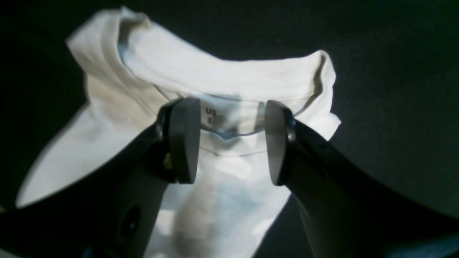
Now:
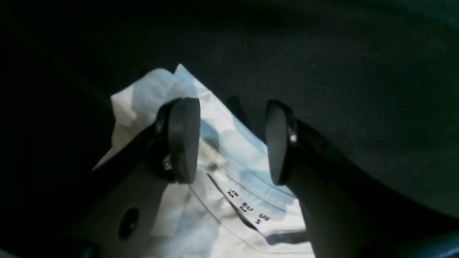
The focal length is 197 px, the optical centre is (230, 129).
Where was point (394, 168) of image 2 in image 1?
[374, 50]
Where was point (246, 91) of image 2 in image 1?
[190, 14]
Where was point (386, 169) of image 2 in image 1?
[364, 54]
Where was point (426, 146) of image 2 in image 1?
[407, 15]
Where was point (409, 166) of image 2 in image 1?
[393, 43]
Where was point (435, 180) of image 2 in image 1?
[433, 53]
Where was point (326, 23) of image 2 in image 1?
out of view
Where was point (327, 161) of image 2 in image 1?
on the gripper
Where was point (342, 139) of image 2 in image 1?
[301, 35]
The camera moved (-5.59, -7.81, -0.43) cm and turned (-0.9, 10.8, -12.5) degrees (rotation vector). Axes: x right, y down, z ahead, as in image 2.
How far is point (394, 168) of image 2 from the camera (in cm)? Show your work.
Same point in image 1: (374, 50)
Lens distortion: small
Corrected for the turn = (374, 50) rotated by (0.9, -10.8, 12.5) degrees = (336, 81)
Disparity in y = 81 - 168 = -87 px
Pixels from centre = 81 - 129 = -48 px
Depth = (focal length × move down - pixels from centre × move ahead) / disparity = (197 × (-7.81) - (-48) × (-0.43)) / (-87) = (-1538.57 - 20.64) / (-87) = -1559.21 / (-87) = 17.9 cm
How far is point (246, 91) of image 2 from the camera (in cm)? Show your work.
Same point in image 1: (190, 14)
Lens distortion: small
Corrected for the turn = (190, 14) rotated by (0.9, -10.8, 12.5) degrees = (177, -6)
Disparity in y = -6 - 91 = -97 px
Pixels from centre = -6 - 129 = -135 px
Depth = (focal length × move down - pixels from centre × move ahead) / disparity = (197 × (-7.81) - (-135) × (-0.43)) / (-97) = (-1538.57 - 58.05) / (-97) = -1596.62 / (-97) = 16.5 cm
